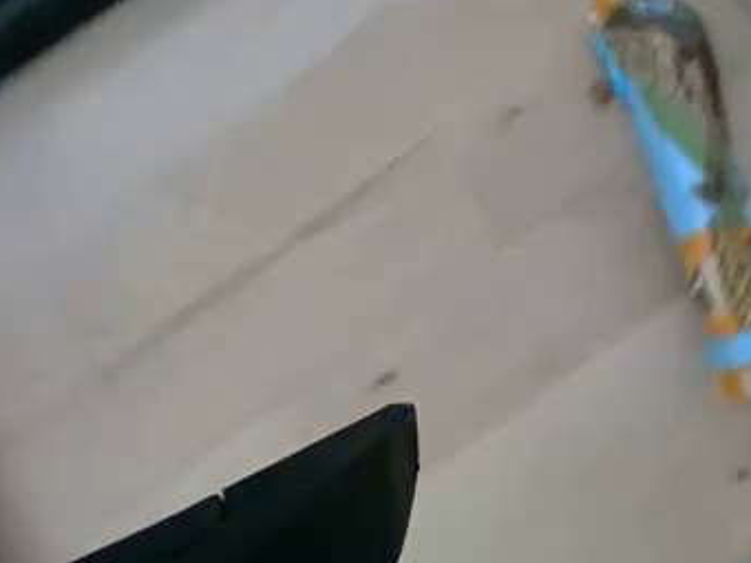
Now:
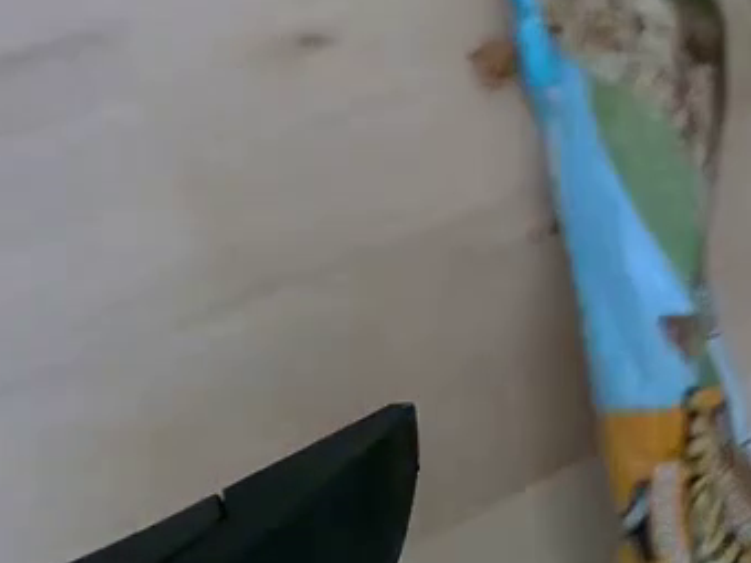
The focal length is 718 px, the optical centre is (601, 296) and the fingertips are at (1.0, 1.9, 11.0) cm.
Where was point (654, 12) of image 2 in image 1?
[660, 43]
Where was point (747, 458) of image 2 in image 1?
out of view
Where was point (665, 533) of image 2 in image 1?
[712, 291]
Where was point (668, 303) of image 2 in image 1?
[691, 177]
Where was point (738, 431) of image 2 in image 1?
out of view
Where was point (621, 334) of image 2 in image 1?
[674, 199]
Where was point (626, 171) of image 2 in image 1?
[664, 123]
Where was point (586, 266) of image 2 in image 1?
[655, 174]
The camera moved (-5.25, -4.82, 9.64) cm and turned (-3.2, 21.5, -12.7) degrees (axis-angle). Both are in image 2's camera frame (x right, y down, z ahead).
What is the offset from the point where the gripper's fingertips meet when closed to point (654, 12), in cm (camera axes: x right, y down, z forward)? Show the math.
In image 1: (660, 43)
Lens distortion: small
With the camera's turn undone = (660, 43) rotated by (3.2, -21.5, 12.7) degrees = (448, -21)
Disparity in x = 448 - 654 = -206 px
Pixels from centre = 448 - 601 = -153 px
Depth = (focal length × move right - pixels from centre × move ahead) / disparity = (718 × (-5.25) - (-153) × 9.64) / (-206) = (-3769.5 - (-1474.92)) / (-206) = -2294.58 / (-206) = 11.1 cm
Right of the camera = (x - centre x) × depth / focal length = (654 - 601) × 11.1 / 718 = 0.8 cm
Down from the camera = (y - centre y) × depth / focal length = (12 - 296) × 11.1 / 718 = -4.4 cm
Offset = (right, down, depth) - fingertips = (0.8, -4.4, 11.1) - (1.0, 1.9, 11.0) = (-0.2, -6.3, 0.1) cm
Would closing now pinch that exact spot? no
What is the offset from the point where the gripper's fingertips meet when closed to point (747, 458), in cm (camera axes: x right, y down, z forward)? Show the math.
In image 1: out of view, so can't triangulate
Depth ≈ 12.1 cm
Right of the camera = (x - centre x) × depth / focal length = (747 - 601) × 12.1 / 718 = 2.5 cm
Down from the camera = (y - centre y) × depth / focal length = (458 - 296) × 12.1 / 718 = 2.7 cm
Offset = (right, down, depth) - fingertips = (2.5, 2.7, 12.1) - (1.0, 1.9, 11.0) = (1.5, 0.8, 1.1) cm
Would closing now pinch that exact spot? maybe
